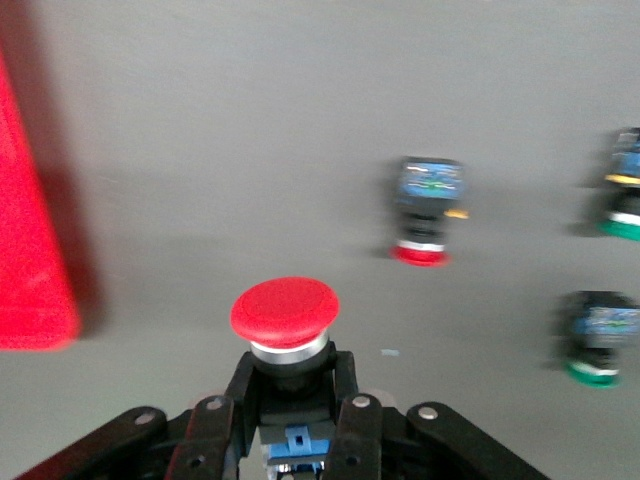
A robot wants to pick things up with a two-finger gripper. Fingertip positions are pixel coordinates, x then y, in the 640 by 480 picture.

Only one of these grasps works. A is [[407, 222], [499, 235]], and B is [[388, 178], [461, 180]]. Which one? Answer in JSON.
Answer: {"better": "B", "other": "finger_hits_object"}

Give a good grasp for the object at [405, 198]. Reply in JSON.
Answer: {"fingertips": [[382, 208], [462, 208]]}

